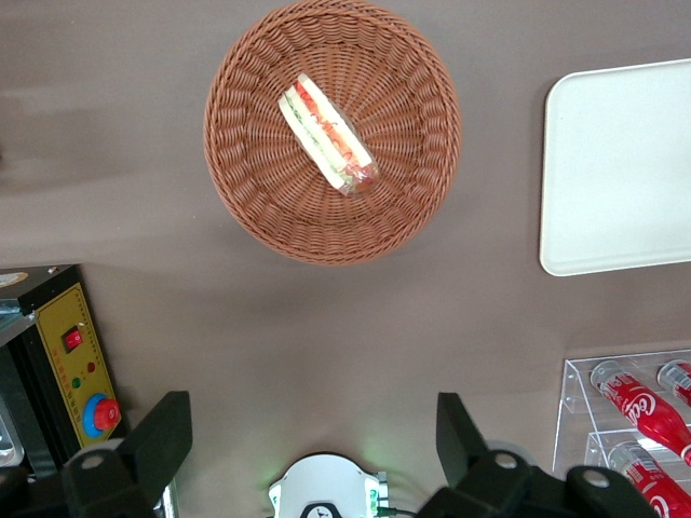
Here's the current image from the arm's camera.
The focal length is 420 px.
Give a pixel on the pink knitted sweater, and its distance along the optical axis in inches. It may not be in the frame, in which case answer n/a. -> n/a
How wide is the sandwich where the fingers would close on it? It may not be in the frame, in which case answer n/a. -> about 2.0in
